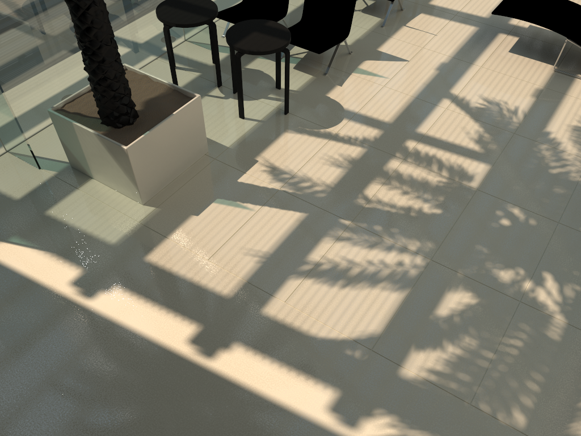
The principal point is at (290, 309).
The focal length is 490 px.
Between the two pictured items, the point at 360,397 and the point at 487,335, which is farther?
the point at 487,335

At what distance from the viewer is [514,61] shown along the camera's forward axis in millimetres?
6448

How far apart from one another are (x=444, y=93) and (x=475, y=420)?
422cm

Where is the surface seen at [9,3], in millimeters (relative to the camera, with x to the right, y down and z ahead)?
(-2576, -2811, 4532)

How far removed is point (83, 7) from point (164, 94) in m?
1.18

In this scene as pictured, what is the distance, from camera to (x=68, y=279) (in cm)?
423

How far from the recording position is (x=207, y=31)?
20.5 feet

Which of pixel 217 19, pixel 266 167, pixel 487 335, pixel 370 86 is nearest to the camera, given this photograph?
pixel 487 335

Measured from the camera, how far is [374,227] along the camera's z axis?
4.66 metres

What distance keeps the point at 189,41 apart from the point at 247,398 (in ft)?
17.1

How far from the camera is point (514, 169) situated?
204 inches

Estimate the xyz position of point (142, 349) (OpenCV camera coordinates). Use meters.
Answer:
(-1.15, 0.31, 3.84)

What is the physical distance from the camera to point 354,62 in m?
6.36

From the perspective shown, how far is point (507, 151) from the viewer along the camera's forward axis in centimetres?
536

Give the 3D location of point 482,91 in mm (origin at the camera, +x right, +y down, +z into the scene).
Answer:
(2342, -2669, 6032)

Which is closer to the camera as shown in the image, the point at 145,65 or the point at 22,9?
the point at 22,9

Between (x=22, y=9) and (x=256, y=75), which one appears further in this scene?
(x=256, y=75)

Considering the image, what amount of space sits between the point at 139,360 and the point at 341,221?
224cm

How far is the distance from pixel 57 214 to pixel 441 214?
12.0 feet

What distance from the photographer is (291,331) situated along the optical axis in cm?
397

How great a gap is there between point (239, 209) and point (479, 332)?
8.05 feet

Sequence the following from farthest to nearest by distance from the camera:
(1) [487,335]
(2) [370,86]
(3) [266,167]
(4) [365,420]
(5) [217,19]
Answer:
(5) [217,19]
(2) [370,86]
(3) [266,167]
(1) [487,335]
(4) [365,420]

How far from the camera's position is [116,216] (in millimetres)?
4678
